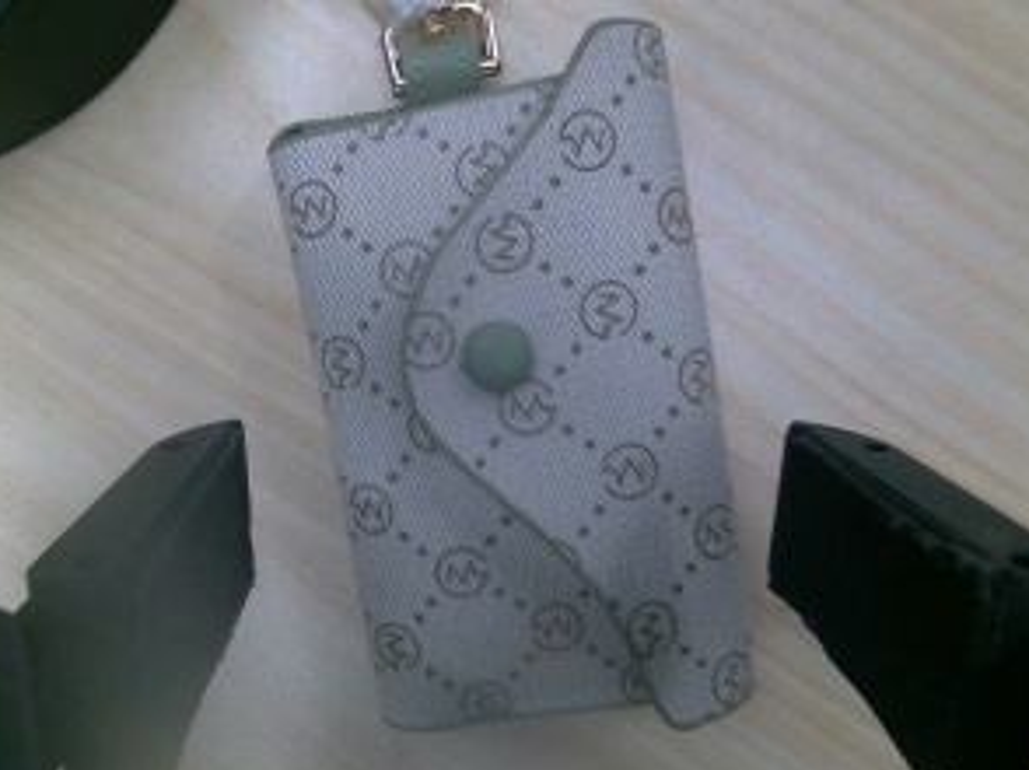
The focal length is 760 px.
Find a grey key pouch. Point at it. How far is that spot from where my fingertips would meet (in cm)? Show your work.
Where the fingertips would meet: pixel (503, 463), depth ≈ 11.2 cm
Grey key pouch: pixel (516, 351), depth ≈ 11.0 cm
Forward = object depth − fingertip depth = 11.0 − 11.2 = -0.2 cm
Right of the fingertips ≈ 0.2 cm
Down from the fingertips ≈ -1.6 cm
Distance = √(forward² + right² + down²) = √((-0.2)² + 0.2² + (-1.6)²) = 1.6 cm
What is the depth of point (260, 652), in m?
0.15
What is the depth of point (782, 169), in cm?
13.0
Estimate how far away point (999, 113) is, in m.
0.13
